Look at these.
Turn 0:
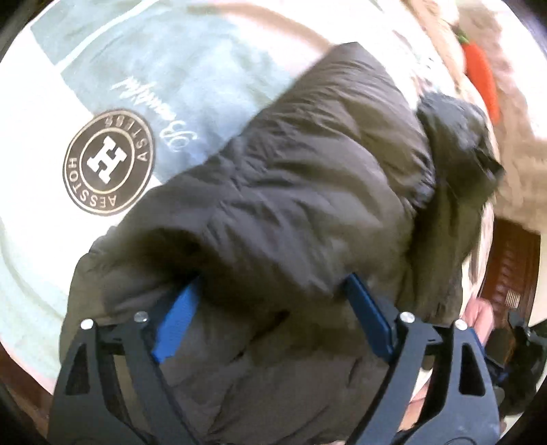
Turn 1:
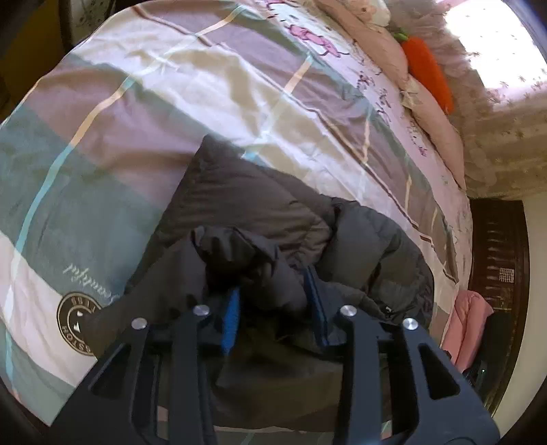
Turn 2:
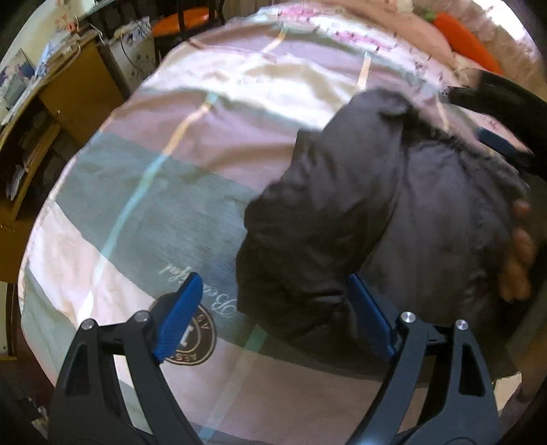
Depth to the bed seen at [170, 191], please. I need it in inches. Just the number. 8.8
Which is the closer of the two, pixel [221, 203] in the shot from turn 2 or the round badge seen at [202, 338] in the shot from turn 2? round badge seen at [202, 338] in the shot from turn 2
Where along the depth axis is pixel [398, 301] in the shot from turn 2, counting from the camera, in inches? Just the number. 4.3
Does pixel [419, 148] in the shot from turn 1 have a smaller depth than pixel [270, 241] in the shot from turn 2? no
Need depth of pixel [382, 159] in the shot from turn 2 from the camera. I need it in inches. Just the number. 5.0
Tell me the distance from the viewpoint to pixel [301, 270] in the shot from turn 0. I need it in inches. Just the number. 3.7
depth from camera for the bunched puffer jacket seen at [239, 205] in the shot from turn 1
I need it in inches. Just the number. 6.7
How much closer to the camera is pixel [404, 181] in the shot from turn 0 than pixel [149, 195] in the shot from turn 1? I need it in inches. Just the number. 2.6
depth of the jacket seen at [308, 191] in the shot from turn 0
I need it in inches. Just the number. 4.0
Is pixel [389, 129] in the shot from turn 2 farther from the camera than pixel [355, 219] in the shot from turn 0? yes
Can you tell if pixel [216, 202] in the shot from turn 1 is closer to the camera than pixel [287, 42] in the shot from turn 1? yes
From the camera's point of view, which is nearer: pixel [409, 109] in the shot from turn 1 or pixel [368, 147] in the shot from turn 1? pixel [368, 147] in the shot from turn 1
